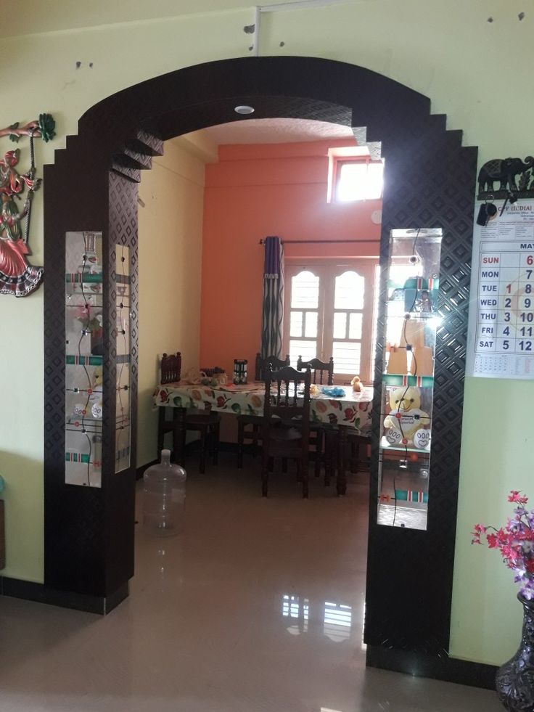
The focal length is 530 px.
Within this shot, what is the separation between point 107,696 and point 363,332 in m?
3.95

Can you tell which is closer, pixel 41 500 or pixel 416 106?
pixel 416 106

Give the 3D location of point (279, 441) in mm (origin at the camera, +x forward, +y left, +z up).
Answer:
(4285, -102, -690)

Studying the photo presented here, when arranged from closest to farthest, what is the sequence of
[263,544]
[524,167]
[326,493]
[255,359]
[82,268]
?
[524,167] → [82,268] → [263,544] → [326,493] → [255,359]

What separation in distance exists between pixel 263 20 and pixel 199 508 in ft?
10.2

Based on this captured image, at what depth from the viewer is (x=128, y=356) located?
262 cm

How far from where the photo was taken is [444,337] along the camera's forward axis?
6.72 feet

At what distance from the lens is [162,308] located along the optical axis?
4.96 meters

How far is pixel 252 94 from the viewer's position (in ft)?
7.06

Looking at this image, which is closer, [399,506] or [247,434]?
[399,506]

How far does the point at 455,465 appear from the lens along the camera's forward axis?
6.74 ft

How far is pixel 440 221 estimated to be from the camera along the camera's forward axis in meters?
2.03

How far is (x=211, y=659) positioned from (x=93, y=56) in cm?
268

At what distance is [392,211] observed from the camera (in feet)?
6.83

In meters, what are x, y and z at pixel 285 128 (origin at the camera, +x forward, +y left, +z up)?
(4.87, -0.17, 2.08)

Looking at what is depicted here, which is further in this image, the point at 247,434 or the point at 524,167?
the point at 247,434

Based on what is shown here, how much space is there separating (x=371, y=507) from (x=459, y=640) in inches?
23.9

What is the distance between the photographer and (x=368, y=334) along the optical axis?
17.3 ft

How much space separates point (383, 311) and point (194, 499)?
103 inches

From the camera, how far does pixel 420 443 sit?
212 centimetres

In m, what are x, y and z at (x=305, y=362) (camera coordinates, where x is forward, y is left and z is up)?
(4.85, -0.35, -0.06)

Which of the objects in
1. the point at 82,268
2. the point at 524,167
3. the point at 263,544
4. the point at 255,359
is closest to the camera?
the point at 524,167

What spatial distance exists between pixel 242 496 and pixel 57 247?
254 centimetres
